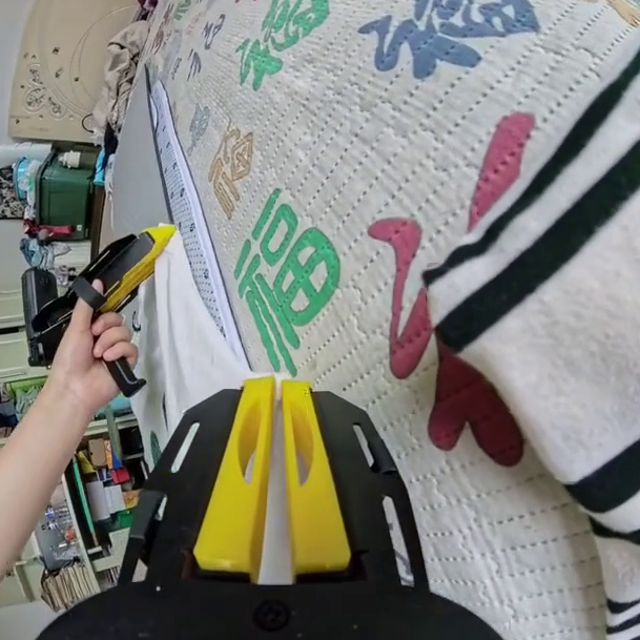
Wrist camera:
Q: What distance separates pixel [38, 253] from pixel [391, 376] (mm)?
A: 2413
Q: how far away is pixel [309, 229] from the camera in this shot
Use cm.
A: 20.2
